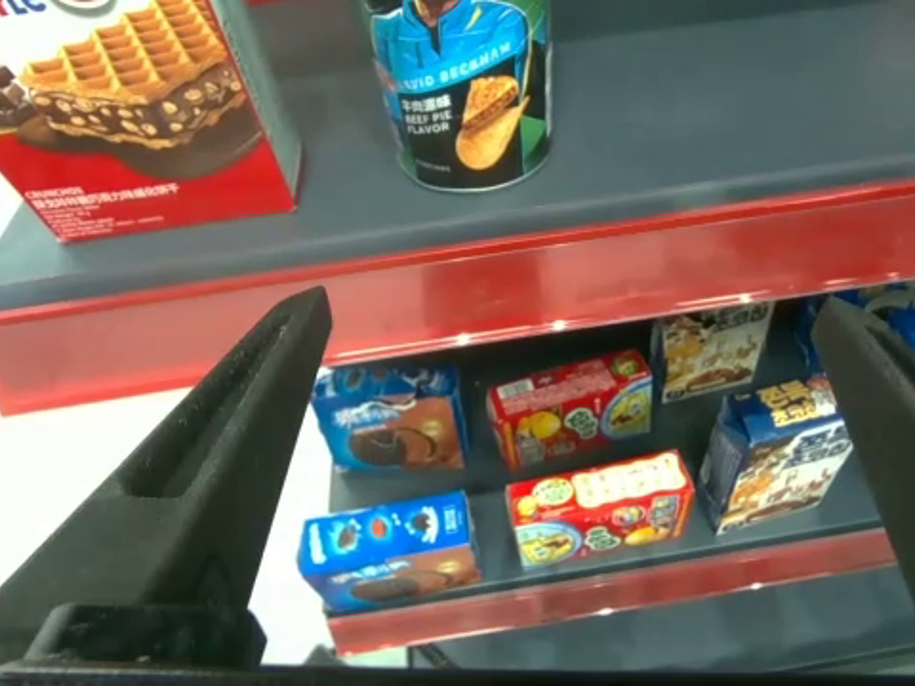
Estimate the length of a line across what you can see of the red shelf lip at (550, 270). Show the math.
Actual size: about 3.8 cm
Opposite edges: (545, 235), (559, 328)
Apparent size = sqrt((559 - 545)^2 + (328 - 235)^2) = 94 px
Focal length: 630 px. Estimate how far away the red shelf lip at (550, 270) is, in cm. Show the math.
Depth = focal length * actual size / apparent size = 630 * 3.8 / 94 = 25.5 cm
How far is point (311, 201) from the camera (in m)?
0.251
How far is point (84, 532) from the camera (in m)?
0.073
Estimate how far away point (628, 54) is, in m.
0.307
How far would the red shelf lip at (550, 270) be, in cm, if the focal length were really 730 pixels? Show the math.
Depth = focal length * actual size / apparent size = 730 * 3.8 / 94 = 29.5 cm
